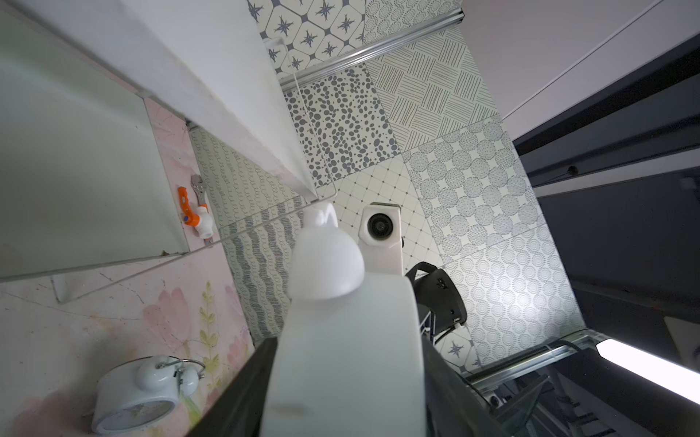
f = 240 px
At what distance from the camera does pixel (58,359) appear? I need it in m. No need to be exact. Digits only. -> 0.28
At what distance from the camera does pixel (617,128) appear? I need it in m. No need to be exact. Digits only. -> 1.99
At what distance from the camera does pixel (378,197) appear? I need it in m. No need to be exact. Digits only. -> 0.78
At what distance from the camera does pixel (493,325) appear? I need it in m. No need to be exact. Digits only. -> 0.75
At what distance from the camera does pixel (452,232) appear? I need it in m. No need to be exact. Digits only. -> 0.76
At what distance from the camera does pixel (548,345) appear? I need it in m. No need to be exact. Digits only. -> 0.74
